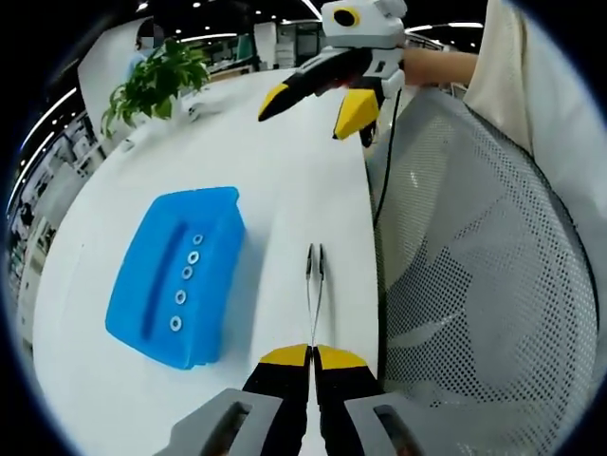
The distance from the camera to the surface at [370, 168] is 29.6 centimeters.
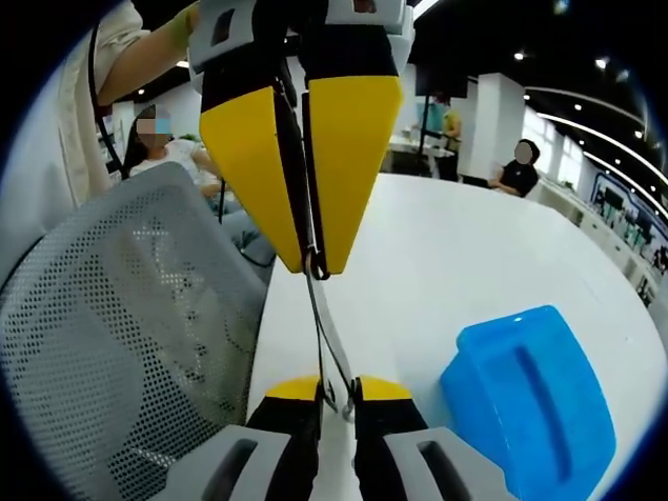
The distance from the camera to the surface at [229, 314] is 16.7 centimeters.
